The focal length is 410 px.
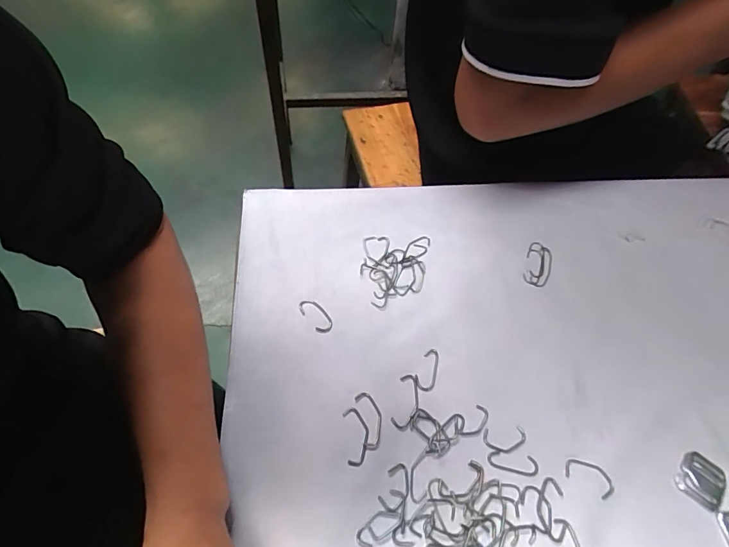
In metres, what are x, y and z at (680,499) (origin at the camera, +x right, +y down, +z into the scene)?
(0.230, 0.165, 0.300)

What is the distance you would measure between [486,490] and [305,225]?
27.7cm

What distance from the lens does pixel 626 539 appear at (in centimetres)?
28.5

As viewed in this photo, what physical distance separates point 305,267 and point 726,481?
0.369 meters

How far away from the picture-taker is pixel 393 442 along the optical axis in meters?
0.305

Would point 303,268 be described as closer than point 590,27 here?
No

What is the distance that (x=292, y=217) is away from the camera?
41.6 centimetres

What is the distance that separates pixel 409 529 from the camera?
28.0 cm

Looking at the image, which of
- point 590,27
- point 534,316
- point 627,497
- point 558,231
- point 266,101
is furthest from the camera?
point 266,101

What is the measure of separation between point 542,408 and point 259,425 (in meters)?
0.220

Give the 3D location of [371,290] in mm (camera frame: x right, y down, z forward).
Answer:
(6, 15, 374)

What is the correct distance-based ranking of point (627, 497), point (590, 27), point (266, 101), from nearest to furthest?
point (590, 27)
point (627, 497)
point (266, 101)

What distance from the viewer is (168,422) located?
0.259m

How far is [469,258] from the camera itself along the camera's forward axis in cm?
39.2

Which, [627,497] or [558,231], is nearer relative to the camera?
[627,497]

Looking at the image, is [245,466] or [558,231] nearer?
[245,466]

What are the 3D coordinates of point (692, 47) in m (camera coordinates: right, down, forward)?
(0.244, -0.168, 0.306)

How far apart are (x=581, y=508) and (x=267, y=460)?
0.741 ft

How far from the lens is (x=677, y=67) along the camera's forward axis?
0.317 meters

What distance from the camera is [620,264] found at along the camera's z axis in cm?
40.2

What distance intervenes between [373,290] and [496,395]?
0.443ft

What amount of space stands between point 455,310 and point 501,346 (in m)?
0.049

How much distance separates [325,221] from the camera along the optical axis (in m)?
0.417
